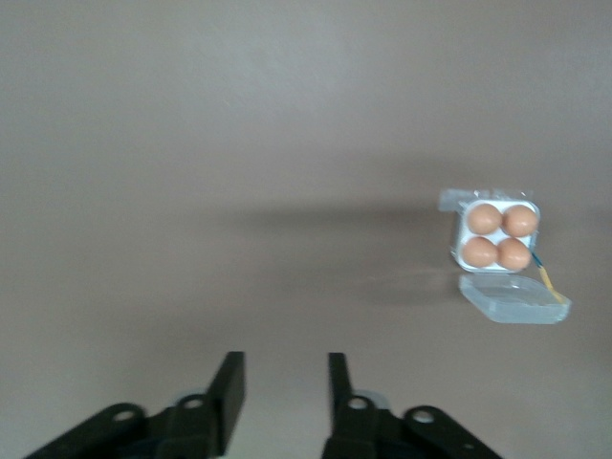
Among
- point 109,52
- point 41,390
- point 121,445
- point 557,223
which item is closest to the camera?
point 121,445

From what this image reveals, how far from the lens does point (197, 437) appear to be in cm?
9.4

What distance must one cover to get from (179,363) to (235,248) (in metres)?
0.21

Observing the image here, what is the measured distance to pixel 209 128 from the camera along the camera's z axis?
0.47m

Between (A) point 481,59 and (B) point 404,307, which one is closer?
(A) point 481,59

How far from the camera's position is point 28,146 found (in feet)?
1.55

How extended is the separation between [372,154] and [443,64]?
0.457ft

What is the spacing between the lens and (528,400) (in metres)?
0.61

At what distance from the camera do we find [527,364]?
0.59 meters

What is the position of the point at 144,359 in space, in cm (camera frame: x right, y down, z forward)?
(-25.2, 19.2, 56.5)

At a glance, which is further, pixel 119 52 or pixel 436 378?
pixel 436 378

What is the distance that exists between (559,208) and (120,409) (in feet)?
1.92

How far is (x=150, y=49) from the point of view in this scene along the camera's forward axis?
0.45m

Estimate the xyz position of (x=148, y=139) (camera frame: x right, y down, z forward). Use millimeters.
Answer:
(-207, -122, 476)

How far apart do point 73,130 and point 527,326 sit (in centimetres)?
70.4

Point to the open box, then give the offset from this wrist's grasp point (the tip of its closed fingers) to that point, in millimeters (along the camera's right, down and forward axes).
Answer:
(458, 251), offset (215, -37, 341)

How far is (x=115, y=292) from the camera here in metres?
0.53

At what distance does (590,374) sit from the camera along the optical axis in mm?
596
